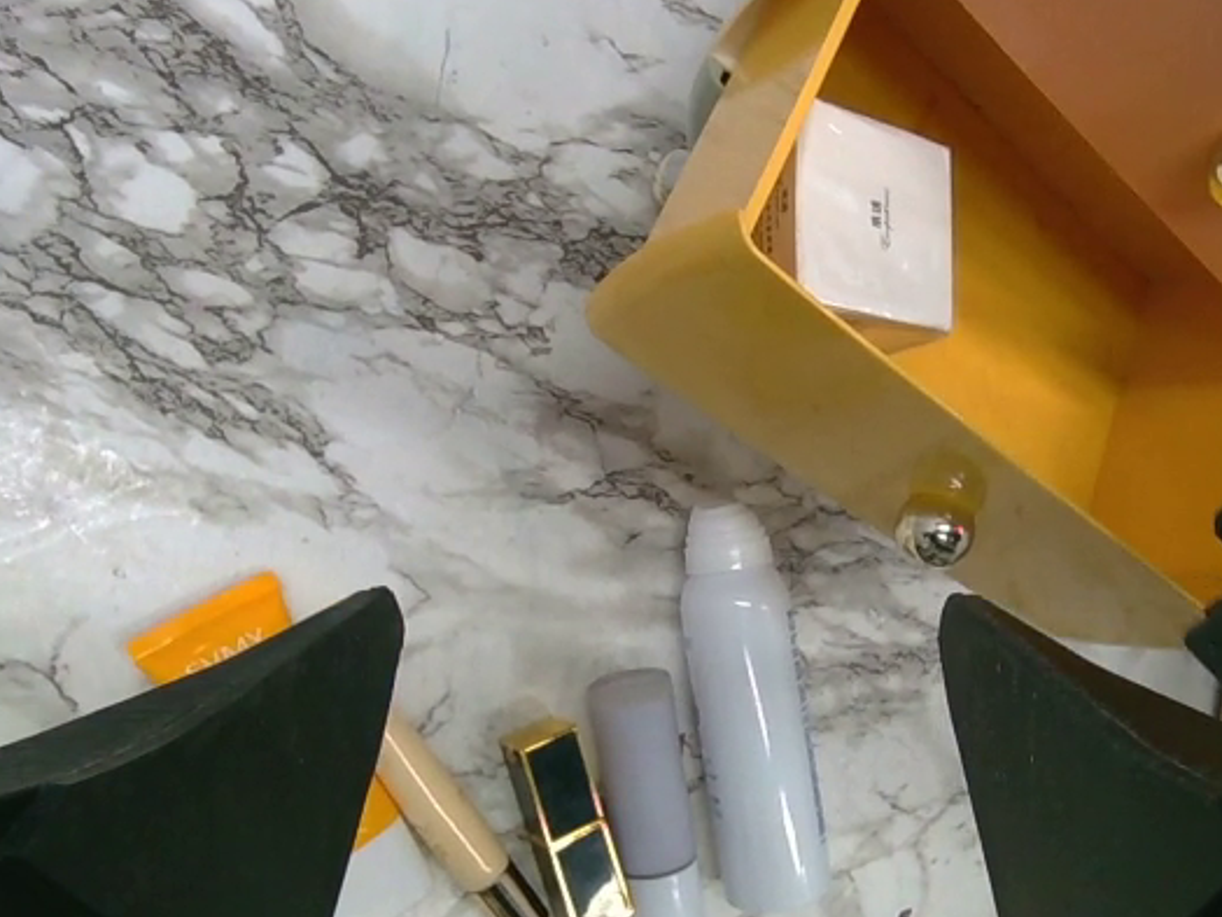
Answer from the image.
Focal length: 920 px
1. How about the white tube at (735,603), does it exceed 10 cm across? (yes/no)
no
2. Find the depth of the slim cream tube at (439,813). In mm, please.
302 mm
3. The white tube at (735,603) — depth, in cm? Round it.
35 cm
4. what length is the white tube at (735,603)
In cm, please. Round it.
15 cm
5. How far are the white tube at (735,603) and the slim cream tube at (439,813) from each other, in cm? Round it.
13 cm
